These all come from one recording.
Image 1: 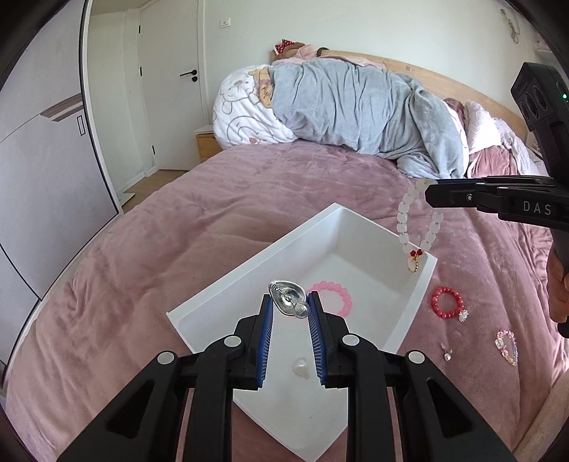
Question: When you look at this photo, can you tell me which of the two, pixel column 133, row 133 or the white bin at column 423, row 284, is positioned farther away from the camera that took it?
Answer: pixel column 133, row 133

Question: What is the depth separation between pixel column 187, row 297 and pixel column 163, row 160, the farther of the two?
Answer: 1.708 metres

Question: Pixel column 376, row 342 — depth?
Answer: 0.268 metres

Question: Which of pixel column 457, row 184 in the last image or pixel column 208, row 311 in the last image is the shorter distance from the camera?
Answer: pixel column 457, row 184 in the last image

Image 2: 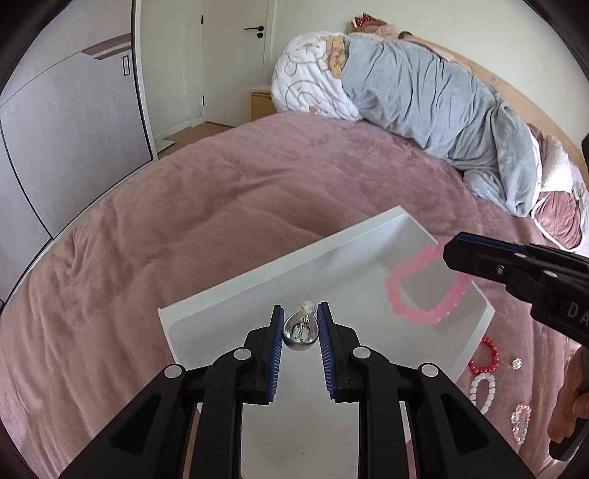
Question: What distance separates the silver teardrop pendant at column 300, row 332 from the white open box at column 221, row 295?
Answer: 0.079 metres

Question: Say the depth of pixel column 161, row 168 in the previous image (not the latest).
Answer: 2.090 metres

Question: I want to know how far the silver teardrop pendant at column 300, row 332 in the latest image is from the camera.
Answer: 0.113 metres

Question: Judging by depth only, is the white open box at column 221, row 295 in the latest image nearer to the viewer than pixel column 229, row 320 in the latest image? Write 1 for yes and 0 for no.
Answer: 1

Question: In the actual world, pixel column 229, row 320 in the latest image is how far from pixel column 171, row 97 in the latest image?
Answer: 2.318 metres

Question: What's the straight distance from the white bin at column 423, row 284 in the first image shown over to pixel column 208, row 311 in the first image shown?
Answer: 0.245 metres

